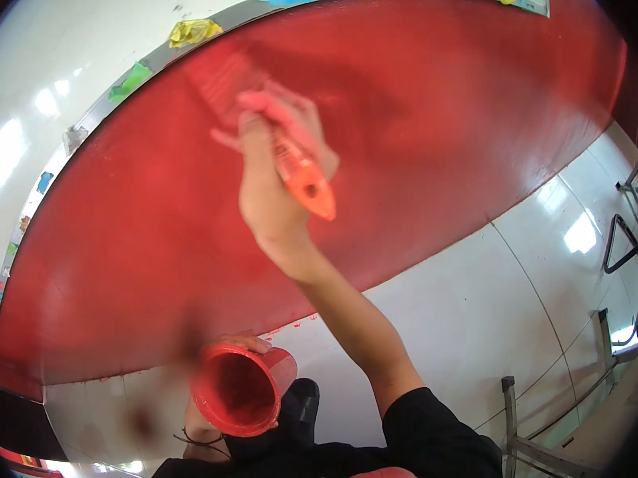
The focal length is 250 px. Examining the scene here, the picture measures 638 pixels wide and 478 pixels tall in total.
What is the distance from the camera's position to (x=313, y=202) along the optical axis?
0.165 m

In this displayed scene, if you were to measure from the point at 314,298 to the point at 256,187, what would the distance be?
0.431ft

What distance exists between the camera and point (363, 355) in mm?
289

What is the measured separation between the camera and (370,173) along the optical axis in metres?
0.342

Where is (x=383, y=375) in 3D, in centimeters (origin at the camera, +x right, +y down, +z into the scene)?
(8.6, 17.8, 27.5)

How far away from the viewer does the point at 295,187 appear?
165 mm

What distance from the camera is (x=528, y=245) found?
0.647m

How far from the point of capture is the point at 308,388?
60.7cm

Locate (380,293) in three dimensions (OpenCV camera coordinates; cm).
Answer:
(19.7, 17.2, 75.2)

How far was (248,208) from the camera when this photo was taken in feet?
0.567

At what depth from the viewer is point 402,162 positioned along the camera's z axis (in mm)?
352

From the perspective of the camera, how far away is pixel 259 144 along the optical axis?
154mm

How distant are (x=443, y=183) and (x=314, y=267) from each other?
14.74 inches

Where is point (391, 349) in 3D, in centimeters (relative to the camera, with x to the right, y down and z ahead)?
(9.0, 13.6, 27.2)
